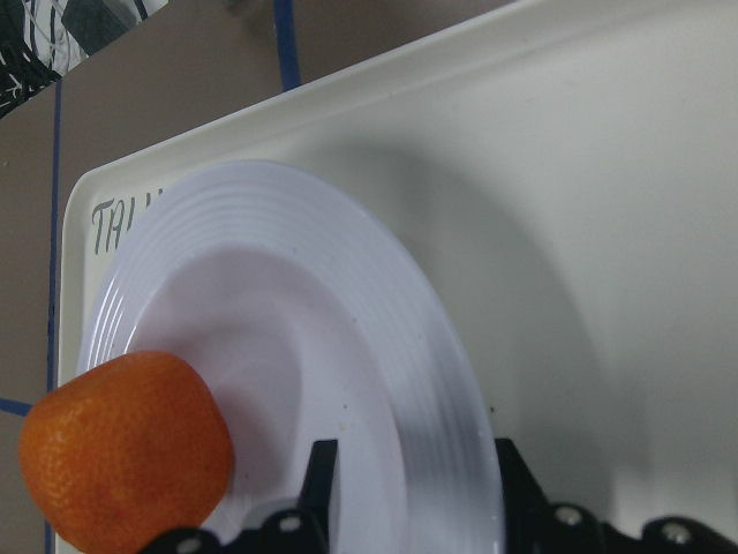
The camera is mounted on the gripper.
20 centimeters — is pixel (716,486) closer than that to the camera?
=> yes
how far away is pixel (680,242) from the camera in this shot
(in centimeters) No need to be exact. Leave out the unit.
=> 13
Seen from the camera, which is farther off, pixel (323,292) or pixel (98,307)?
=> pixel (98,307)
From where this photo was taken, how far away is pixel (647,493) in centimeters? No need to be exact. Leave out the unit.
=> 14
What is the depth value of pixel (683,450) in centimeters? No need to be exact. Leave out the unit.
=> 13
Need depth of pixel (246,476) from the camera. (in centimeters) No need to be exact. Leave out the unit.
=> 20
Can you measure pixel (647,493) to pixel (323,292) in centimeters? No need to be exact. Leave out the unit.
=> 10
